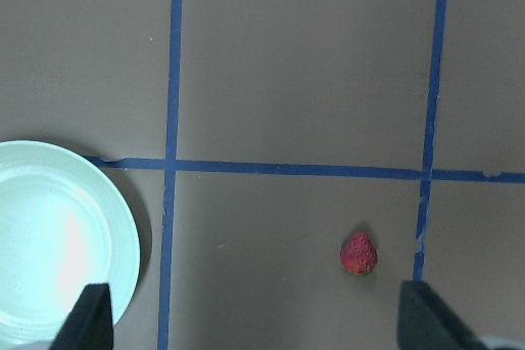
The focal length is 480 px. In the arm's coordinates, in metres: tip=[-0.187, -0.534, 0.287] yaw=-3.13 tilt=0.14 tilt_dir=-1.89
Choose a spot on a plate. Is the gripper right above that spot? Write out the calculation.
Plate: pixel (21, 244)
Spot straight below the gripper: (225, 197)
Error right in the image: about -0.187 m
Error up in the image: about -0.039 m
Image right, in the arm's axes = (cos(yaw), sin(yaw)) = (cos(-3.13), sin(-3.13)) = (-1.000, -0.012)
Image up, in the arm's axes = (-sin(yaw), cos(yaw)) = (0.012, -1.000)
Move = error right * image right + error up * image up = -0.187 * (-1.000, -0.012) + (-0.039) * (0.012, -1.000) = (0.187, 0.041) m
New position = tip + move = (-0.187, -0.534) + (0.187, 0.041) = (0.000, -0.493) m
Distance to move = sqrt(0.187^2 + 0.041^2) = 0.191 m
Lined up (within 0.02 m)? 0.191 >= 0.02, so no
